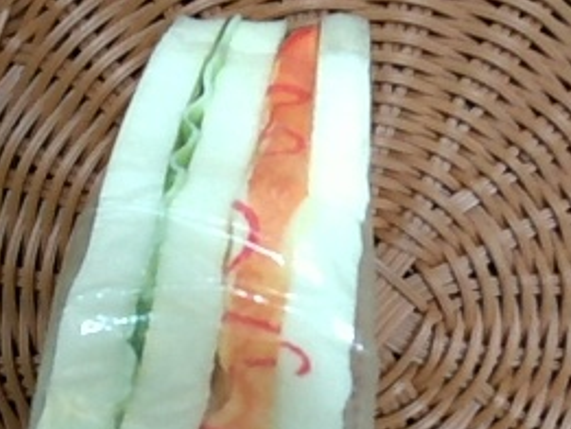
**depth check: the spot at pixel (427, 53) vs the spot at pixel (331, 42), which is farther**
The spot at pixel (427, 53).

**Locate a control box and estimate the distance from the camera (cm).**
I can't spot any control box.

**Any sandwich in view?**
Yes.

